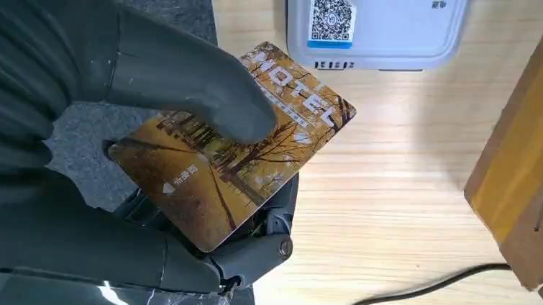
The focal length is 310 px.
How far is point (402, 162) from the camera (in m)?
0.220
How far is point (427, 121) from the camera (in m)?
0.203
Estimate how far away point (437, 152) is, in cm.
21.2
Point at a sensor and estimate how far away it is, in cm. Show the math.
Pixel: (375, 31)
Edge pixels: (287, 35), (460, 35)
Size in the image = 460 - 287 = 173 px
Physical size: about 8.8 cm
Distance = focal length * physical size / size in the image = 310 * 8.8 / 173 = 15.8 cm
